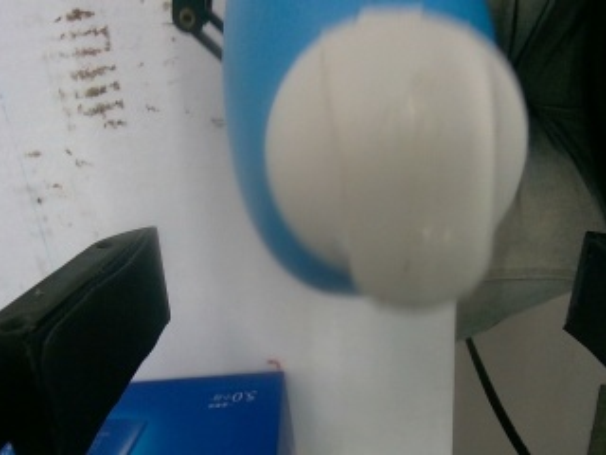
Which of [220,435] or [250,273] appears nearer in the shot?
[220,435]

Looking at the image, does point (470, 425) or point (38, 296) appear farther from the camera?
point (470, 425)

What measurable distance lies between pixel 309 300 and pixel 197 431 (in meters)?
0.115

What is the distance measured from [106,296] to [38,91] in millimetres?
260

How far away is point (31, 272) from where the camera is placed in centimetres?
30.8

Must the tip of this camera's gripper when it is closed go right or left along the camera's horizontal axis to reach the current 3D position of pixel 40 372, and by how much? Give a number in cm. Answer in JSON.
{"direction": "left", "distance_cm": 5.3}

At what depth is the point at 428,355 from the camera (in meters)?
0.326

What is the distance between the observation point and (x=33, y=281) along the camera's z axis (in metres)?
0.310

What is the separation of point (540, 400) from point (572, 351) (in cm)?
17.0

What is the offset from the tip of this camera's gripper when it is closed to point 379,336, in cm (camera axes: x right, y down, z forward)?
(4.5, 7.8, 20.8)

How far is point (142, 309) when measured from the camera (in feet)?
0.280

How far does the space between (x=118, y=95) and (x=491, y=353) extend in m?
1.085

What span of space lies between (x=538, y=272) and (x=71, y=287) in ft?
1.429

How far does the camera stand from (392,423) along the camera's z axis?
0.345m

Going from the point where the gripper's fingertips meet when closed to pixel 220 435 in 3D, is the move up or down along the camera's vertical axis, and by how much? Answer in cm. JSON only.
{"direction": "down", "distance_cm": 12.7}

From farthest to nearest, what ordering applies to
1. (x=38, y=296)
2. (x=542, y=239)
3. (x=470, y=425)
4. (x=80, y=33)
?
(x=470, y=425)
(x=542, y=239)
(x=80, y=33)
(x=38, y=296)

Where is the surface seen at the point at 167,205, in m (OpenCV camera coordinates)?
(-0.094, -0.015, 0.293)

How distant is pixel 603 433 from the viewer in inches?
44.65

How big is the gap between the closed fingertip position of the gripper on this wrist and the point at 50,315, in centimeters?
7.4

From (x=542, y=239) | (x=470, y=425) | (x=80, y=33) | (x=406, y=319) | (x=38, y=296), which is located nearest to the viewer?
(x=38, y=296)

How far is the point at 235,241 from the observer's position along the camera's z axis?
30.0cm

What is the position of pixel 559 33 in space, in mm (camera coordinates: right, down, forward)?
(237, -180, 364)

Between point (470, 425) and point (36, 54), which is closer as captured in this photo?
point (36, 54)

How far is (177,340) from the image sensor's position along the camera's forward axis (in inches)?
12.71

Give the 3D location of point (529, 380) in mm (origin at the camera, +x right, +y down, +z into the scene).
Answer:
(621, 418, 1086)

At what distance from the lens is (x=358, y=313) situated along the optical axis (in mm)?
316

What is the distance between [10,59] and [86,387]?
281mm
